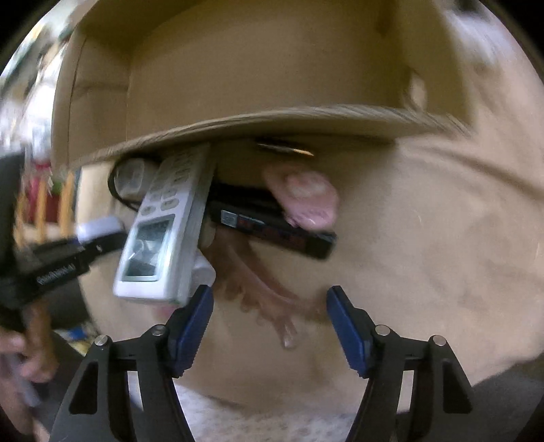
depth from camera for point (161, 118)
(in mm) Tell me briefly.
160 mm.
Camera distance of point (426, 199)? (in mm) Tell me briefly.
The depth is 108 mm.
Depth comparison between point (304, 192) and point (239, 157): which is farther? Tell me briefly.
Point (239, 157) is the farther one.
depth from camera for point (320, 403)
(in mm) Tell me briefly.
About 123 mm.
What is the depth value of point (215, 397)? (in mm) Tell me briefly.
Roughly 148 mm.
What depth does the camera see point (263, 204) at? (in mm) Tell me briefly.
Its depth is about 129 mm.
